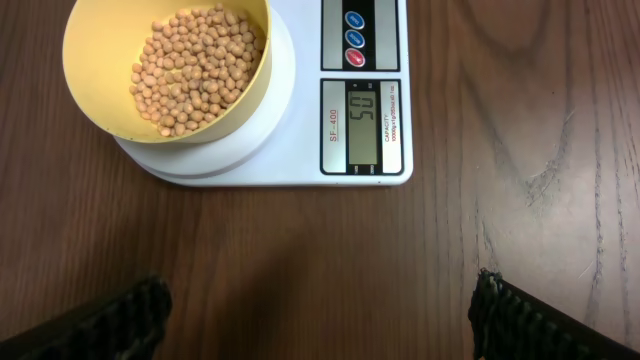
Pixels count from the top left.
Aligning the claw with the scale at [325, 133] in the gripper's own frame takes 0.1 inches to the right and 0.2 inches up.
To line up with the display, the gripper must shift right.
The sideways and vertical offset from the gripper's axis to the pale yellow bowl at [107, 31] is 5.1 inches to the left and 2.7 inches up.
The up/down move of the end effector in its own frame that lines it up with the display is 0.7 inches up.
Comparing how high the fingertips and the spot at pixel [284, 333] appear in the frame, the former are higher.
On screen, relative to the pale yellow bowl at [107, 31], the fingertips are lower.
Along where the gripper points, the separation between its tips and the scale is 5.4 inches.
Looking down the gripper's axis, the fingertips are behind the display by 5.7 inches.
